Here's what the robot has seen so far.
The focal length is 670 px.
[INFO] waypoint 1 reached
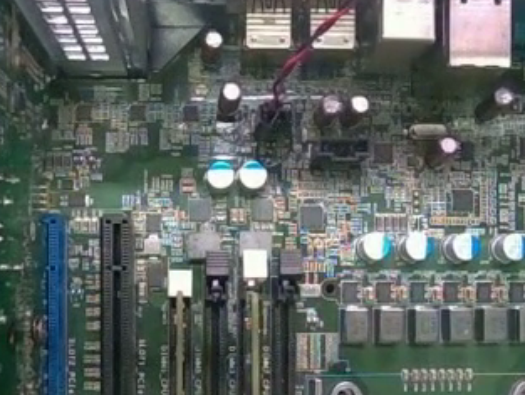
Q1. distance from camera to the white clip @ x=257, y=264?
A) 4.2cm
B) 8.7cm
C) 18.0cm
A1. C

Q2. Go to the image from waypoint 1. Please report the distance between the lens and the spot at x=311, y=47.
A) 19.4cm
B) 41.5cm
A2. A

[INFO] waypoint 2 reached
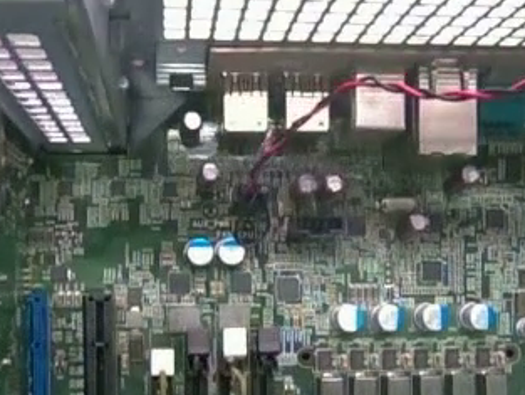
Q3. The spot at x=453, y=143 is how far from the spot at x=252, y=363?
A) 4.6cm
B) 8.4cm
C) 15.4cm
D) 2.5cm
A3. B

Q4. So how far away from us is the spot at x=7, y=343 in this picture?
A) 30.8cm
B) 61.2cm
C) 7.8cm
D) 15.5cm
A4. D

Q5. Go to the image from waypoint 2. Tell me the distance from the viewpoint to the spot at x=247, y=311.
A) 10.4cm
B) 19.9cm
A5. B

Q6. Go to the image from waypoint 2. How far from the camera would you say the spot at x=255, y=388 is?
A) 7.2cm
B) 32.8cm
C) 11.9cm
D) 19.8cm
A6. D

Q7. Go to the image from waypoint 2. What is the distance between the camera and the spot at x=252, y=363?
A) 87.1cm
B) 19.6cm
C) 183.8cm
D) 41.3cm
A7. B

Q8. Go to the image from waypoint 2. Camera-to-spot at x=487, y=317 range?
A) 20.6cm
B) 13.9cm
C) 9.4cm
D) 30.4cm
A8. A

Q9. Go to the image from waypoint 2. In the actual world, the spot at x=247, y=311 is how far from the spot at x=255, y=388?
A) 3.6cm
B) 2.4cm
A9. B

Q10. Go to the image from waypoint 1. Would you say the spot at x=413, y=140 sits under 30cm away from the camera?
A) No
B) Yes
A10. B

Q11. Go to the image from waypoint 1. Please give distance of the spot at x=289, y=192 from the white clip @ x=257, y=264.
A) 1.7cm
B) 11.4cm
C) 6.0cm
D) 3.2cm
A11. D

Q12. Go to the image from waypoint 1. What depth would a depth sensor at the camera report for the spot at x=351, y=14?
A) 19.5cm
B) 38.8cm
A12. A

